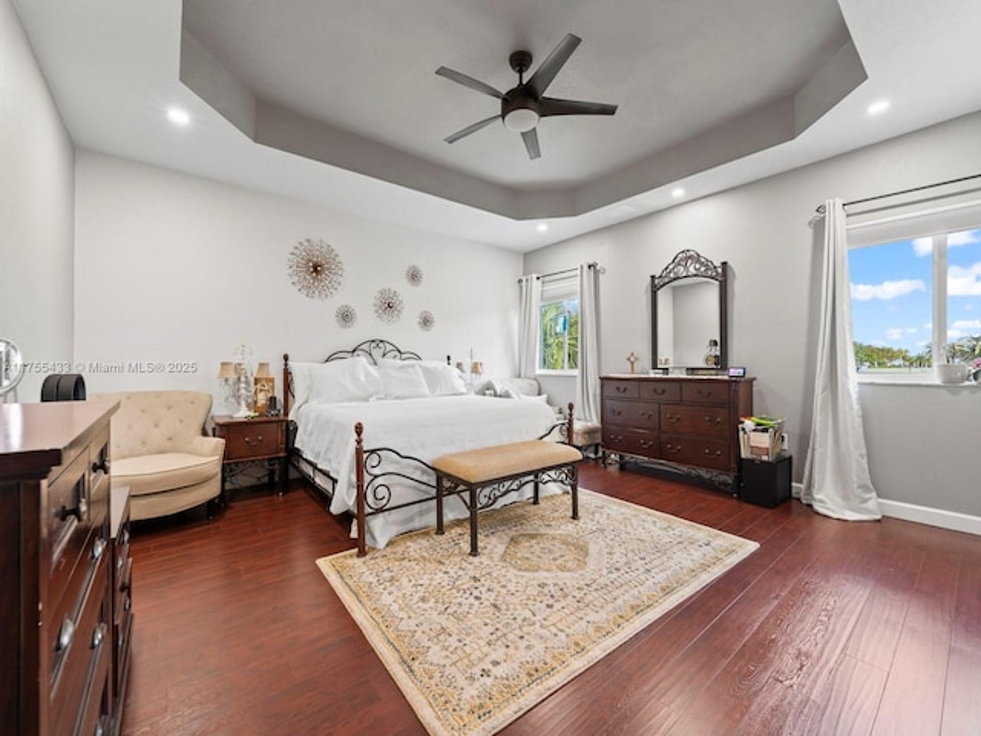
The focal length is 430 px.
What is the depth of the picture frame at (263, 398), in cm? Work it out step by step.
Edge pixels: (264, 376), (264, 415)
Actual size ≈ 34.9 cm
Size in pixels = 415 − 376 = 39 px
Distance = focal length × actual size ÷ size in pixels = 430 × 34.9 ÷ 39 = 384.8 cm
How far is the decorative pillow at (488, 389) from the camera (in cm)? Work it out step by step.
Edge pixels: (474, 391), (505, 394)
Actual size ≈ 34.7 cm
Size in pixels = √((505 − 474)² + (394 − 391)²) = 31 px
Distance = focal length × actual size ÷ size in pixels = 430 × 34.7 ÷ 31 = 481.3 cm
